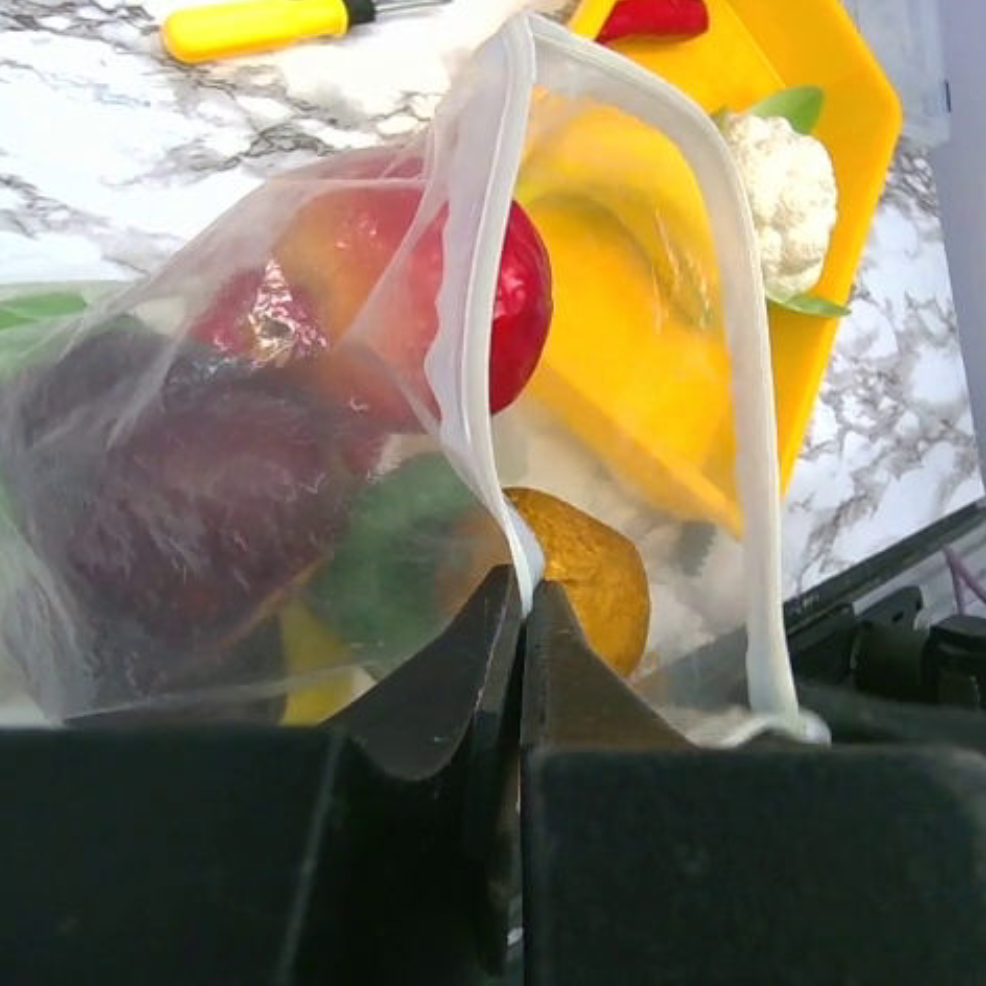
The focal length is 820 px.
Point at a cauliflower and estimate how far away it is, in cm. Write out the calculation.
Position in the image: (786, 166)
Edge pixels: (769, 118), (814, 283)
Apparent size = sqrt((814 - 769)**2 + (283 - 118)**2) = 171 px
Real size ~ 10.2 cm
Depth = focal length * real size / apparent size = 820 * 10.2 / 171 = 48.9 cm
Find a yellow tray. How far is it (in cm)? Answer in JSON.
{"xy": [782, 36], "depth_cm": 56.9}
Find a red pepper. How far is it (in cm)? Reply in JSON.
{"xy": [656, 15], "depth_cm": 47.8}
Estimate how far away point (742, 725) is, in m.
0.214
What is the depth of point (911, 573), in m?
0.689
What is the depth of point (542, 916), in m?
0.030
